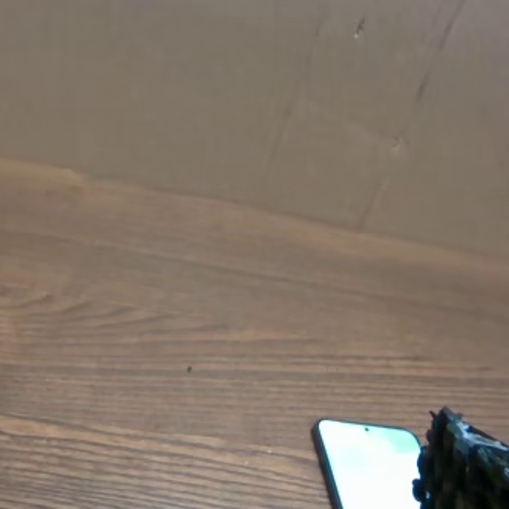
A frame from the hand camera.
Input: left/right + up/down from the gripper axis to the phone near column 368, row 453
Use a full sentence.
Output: The planar move that aligns the end effector with the phone near column 368, row 453 is 11.3 cm to the right and 17.8 cm down.
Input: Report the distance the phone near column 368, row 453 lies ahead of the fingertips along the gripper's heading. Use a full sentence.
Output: The forward distance from the fingertips along the approach axis to the phone near column 368, row 453 is 16.4 cm.
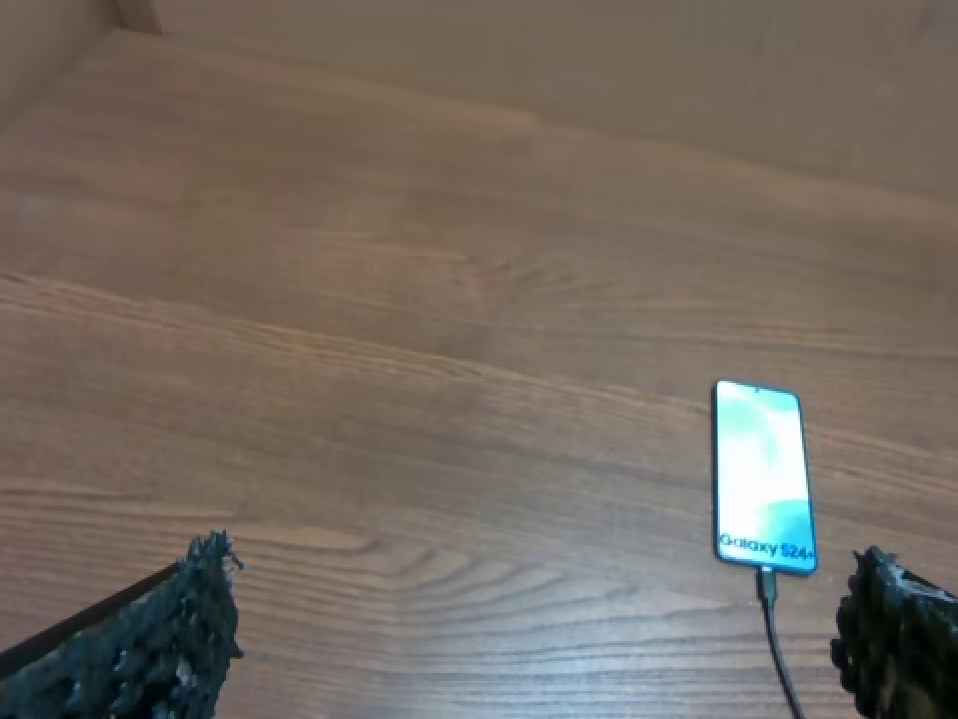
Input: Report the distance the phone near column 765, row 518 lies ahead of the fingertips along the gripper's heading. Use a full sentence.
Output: The forward distance from the fingertips along the approach axis to the phone near column 765, row 518 is 31.2 cm.
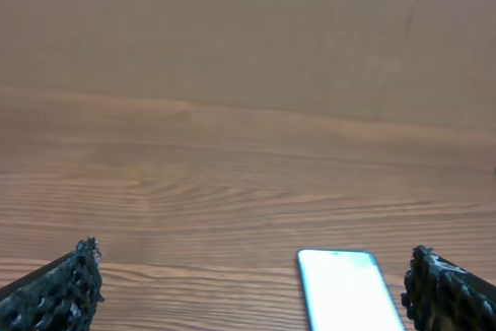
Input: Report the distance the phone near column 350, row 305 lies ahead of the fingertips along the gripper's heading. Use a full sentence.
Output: The forward distance from the fingertips along the approach axis to the phone near column 350, row 305 is 11.8 cm.
